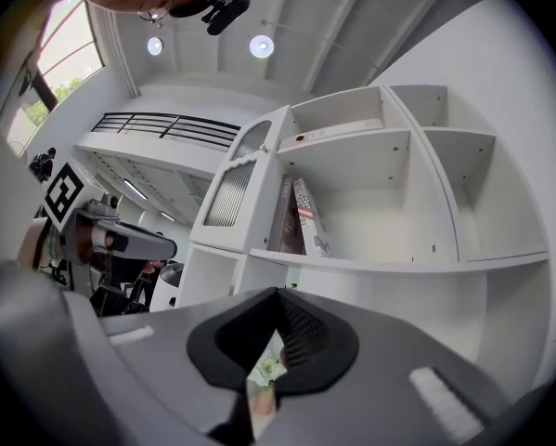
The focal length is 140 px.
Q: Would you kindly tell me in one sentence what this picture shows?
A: A wide-angle view past a grey and black gripper shows a white cabinet with mostly empty open shelves in a bright, high-ceilinged room.
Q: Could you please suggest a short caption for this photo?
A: Gripper facing a white shelving unit
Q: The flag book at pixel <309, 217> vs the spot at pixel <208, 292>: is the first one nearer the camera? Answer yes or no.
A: Yes.
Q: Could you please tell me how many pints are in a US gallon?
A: Eight pints
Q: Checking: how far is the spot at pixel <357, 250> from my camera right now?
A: 42.6 cm.
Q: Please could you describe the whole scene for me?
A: A white shelving unit stands in a bright room with a high ceiling, round lights and an upper level with a dark railing. A couple of book-like or box-like items lean inside one compartment, and another lies flat on the shelf above. A grey gripper fills the foreground, and a black-and-white square marker is visible on the left.
